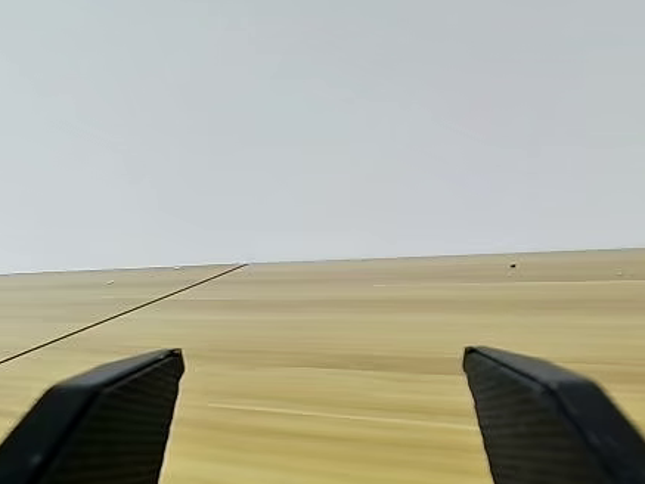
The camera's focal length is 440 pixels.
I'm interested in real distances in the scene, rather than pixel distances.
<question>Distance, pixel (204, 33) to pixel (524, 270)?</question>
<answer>approx. 49.9 cm</answer>
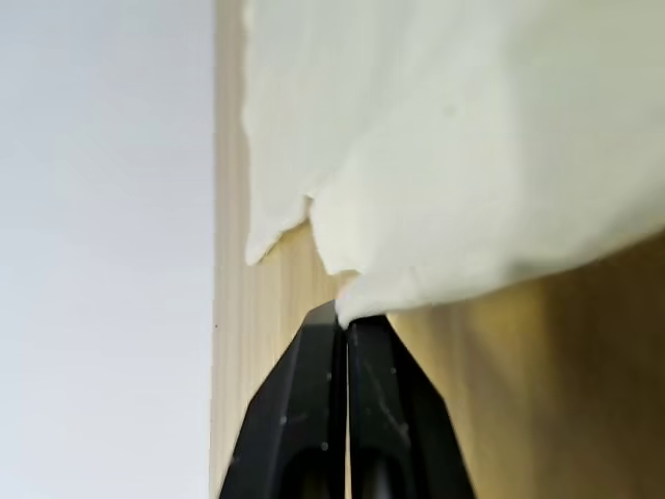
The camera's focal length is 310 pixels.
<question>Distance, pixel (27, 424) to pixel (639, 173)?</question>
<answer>approx. 69.4 cm</answer>
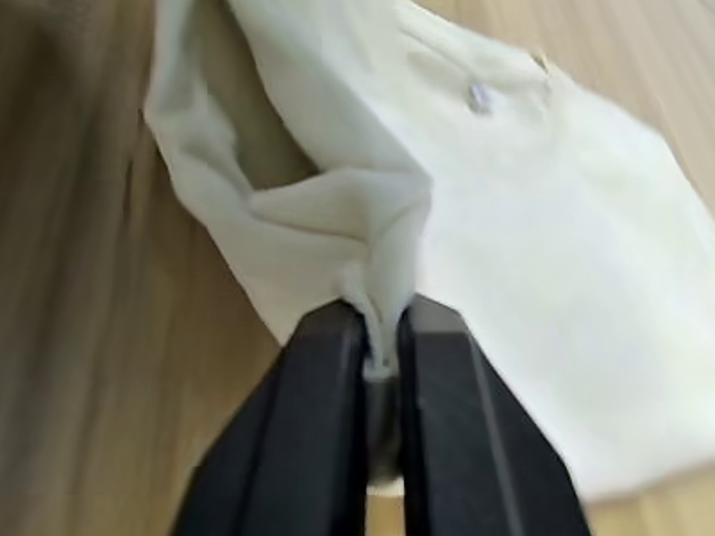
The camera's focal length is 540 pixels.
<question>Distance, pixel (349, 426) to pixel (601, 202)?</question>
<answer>approx. 25.6 cm</answer>
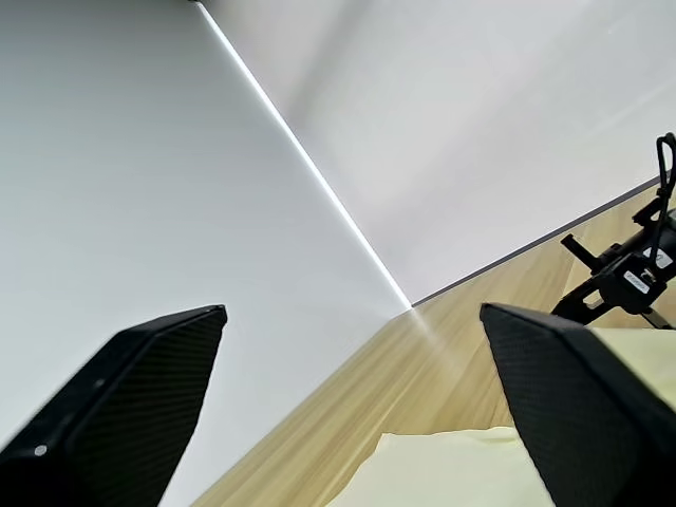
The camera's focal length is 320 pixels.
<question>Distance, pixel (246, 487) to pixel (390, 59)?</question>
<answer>approx. 106.6 cm</answer>
